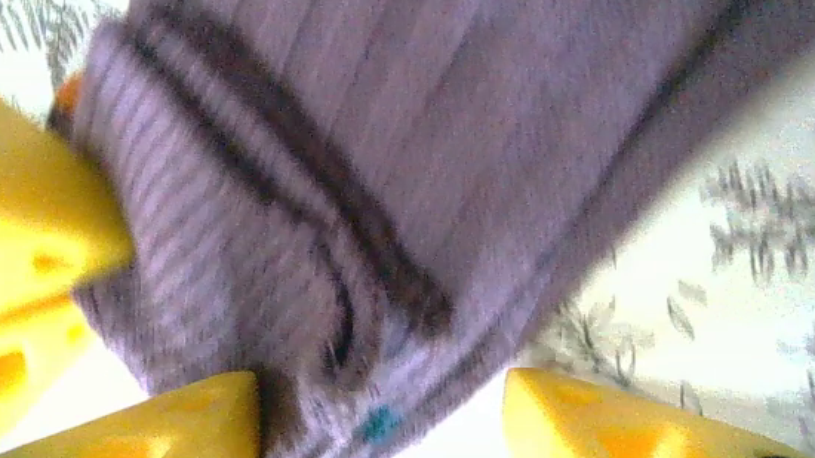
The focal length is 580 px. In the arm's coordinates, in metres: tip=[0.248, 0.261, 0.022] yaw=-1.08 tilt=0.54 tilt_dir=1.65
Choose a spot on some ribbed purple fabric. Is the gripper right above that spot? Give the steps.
Ribbed purple fabric: pixel (417, 55)
Where the gripper would land: (383, 397)
Gap right in the image ~ 0.003 m
Gap up in the image ~ 0.054 m
Image right, in the arm's axes = (cos(yaw), sin(yaw)) = (cos(-1.08), sin(-1.08)) = (0.471, -0.882)
Image up, in the arm's axes = (-sin(yaw), cos(yaw)) = (0.882, 0.471)
Move = gap right * image right + gap up * image up = 0.003 * (0.471, -0.882) + 0.054 * (0.882, 0.471) = (0.049, 0.023) m
Goal = tip + move = (0.248, 0.261) + (0.049, 0.023) = (0.297, 0.284) m
Distance to move = sqrt(0.049**2 + 0.023**2) = 0.054 m
Lined up (within 0.02 m)? 0.054 >= 0.02, so no
